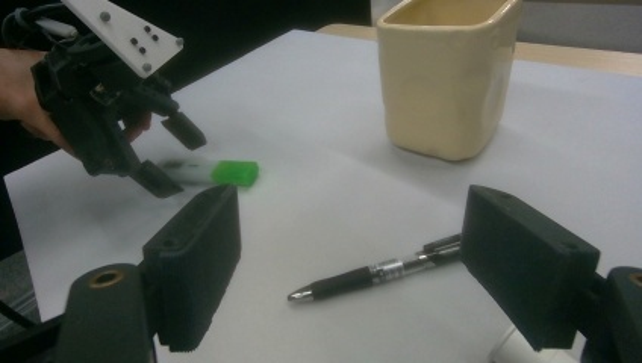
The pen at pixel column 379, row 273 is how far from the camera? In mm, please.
about 203 millimetres

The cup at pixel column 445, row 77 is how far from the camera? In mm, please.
about 221 millimetres

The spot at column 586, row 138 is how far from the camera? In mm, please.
about 263 millimetres

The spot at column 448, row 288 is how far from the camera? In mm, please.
about 197 millimetres

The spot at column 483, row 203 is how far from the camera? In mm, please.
about 89 millimetres

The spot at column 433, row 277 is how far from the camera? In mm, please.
about 203 millimetres

